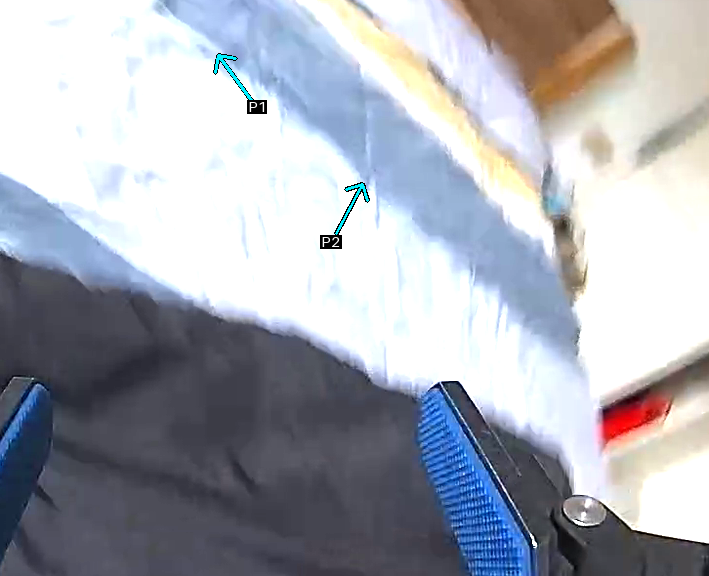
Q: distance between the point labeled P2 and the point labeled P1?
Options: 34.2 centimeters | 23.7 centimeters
23.7 centimeters
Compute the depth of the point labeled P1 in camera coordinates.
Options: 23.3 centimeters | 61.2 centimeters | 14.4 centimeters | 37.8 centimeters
61.2 centimeters
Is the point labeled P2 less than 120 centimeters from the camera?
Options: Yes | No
Yes
